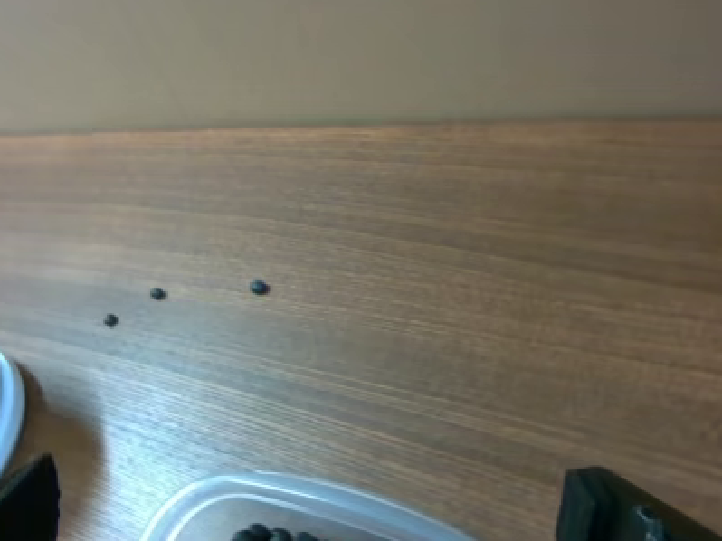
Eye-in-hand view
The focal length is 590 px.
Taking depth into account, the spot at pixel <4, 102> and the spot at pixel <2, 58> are seven centimetres apart.
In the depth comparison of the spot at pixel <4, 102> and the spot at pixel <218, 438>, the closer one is the spot at pixel <218, 438>.
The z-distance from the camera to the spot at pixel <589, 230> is thirty-five centimetres.
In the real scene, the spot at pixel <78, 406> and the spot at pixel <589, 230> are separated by thirty-four centimetres, point to point.
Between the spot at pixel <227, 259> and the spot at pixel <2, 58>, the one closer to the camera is the spot at pixel <227, 259>.
